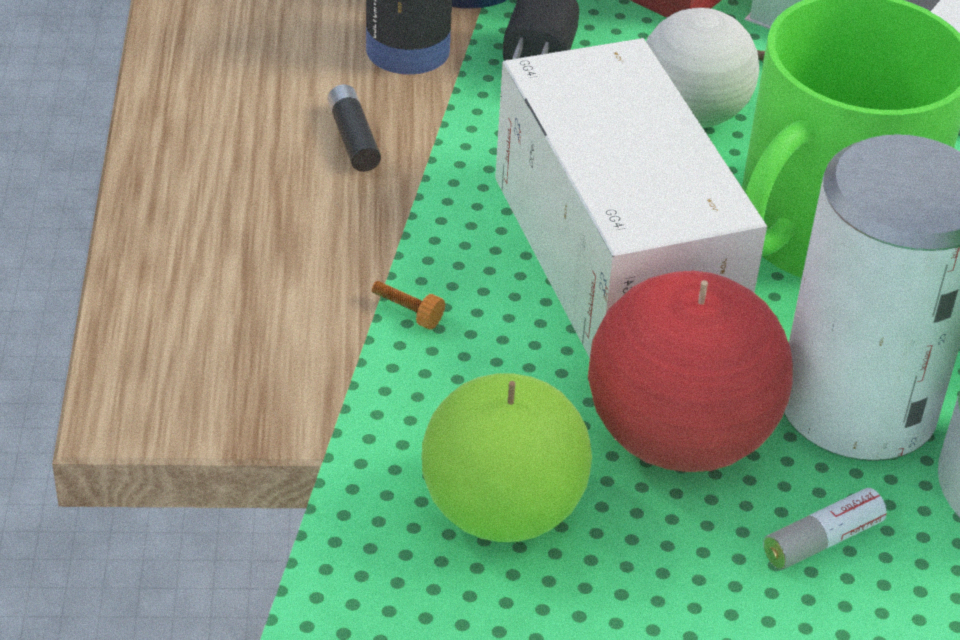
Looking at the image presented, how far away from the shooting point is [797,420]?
81.4 centimetres

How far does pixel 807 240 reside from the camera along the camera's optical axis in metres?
0.877

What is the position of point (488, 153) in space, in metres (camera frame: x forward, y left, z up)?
(0.946, -0.004, 0.079)

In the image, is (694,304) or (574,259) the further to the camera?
(574,259)

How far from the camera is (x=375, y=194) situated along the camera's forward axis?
921 millimetres

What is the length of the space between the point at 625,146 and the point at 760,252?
2.91 inches

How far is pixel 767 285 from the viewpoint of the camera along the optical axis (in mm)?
887

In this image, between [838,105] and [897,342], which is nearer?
[897,342]

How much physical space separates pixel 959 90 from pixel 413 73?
0.916ft

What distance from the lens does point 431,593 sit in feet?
2.470

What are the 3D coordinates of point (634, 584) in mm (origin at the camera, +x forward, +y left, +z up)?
(760, -59, -100)

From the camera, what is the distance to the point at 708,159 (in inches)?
33.09

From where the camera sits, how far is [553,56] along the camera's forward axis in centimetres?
88.9

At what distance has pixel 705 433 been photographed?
0.760 metres

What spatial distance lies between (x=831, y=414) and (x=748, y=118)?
22.4 cm

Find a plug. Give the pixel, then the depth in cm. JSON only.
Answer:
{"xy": [540, 28], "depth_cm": 97.0}

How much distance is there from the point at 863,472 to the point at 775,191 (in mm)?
138

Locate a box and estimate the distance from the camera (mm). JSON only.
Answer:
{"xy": [616, 179], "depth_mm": 828}
